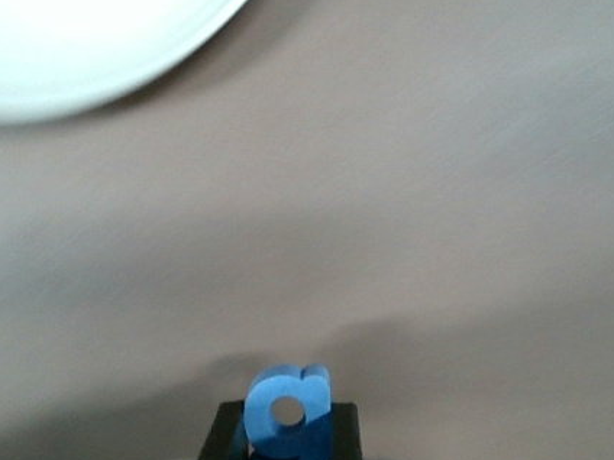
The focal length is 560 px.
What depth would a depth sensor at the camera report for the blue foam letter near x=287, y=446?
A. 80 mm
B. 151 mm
B. 151 mm
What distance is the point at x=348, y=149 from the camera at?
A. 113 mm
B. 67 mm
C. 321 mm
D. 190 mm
D. 190 mm
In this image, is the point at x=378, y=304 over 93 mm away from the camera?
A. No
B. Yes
B. Yes
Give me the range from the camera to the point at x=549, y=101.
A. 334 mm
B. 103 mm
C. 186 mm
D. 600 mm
C. 186 mm
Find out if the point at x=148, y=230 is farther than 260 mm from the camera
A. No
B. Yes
A. No
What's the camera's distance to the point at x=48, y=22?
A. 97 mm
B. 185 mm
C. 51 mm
B. 185 mm
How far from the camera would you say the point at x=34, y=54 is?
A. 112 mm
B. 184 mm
B. 184 mm
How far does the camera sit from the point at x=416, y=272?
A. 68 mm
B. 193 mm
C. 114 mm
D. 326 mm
B. 193 mm
